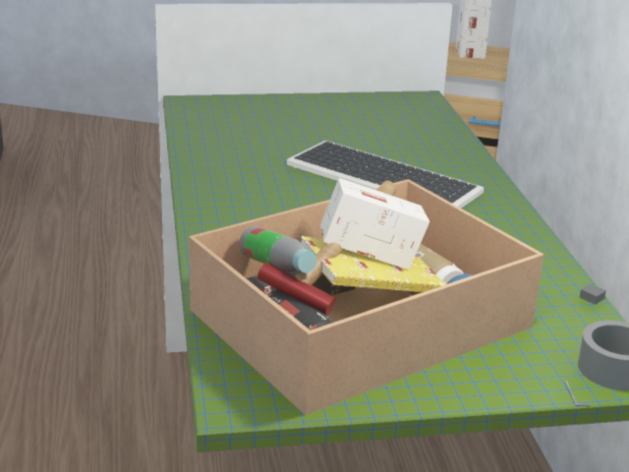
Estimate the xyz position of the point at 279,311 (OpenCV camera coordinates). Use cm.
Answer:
(-4.4, 9.4, 129.5)

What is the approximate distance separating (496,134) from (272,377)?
1499 millimetres

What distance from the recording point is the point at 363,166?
6.487 ft

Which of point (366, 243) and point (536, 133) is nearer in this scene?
point (366, 243)

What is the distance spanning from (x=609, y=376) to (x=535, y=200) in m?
1.003

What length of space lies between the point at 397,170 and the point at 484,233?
0.454 m

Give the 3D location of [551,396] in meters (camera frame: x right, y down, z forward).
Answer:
(0.311, 0.210, 1.358)

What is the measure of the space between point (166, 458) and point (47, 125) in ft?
6.908

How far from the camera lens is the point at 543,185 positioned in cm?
227.7

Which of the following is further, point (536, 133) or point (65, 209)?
point (65, 209)

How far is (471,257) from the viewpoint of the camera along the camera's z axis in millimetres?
1580

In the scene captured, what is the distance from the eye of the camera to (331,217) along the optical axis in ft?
4.782

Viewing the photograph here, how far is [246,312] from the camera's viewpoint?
1372 millimetres

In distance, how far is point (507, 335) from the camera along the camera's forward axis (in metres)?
1.483

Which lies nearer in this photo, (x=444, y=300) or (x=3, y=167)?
(x=444, y=300)

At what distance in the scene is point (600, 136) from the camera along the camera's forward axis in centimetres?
198.9

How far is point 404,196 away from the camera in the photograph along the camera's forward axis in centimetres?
167.6

